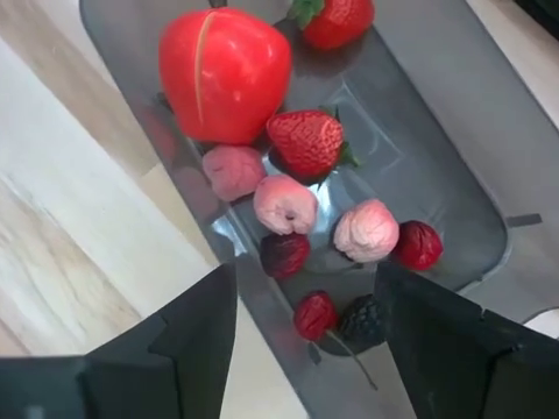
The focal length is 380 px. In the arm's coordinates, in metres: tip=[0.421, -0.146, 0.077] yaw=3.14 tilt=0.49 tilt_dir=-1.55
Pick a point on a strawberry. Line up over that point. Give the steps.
Strawberry: pixel (333, 21)
Going straight down, the gripper lands at: (294, 268)
Gap right in the image: about 0.019 m
Gap up in the image: about 0.118 m
Image right, in the arm's axes = (cos(yaw), sin(yaw)) = (cos(3.14), sin(3.14)) = (-1.000, 0.002)
Image up, in the arm's axes = (-sin(yaw), cos(yaw)) = (-0.002, -1.000)
Move = gap right * image right + gap up * image up = 0.019 * (-1.000, 0.002) + 0.118 * (-0.002, -1.000) = (-0.019, -0.118) m
Target = tip + move = (0.421, -0.146) + (-0.019, -0.118) = (0.402, -0.264) m
Length of the move = sqrt((-0.019)^2 + (-0.118)^2) = 0.120 m
Lined up before moving (within 0.02 m)? 0.120 >= 0.02, so no
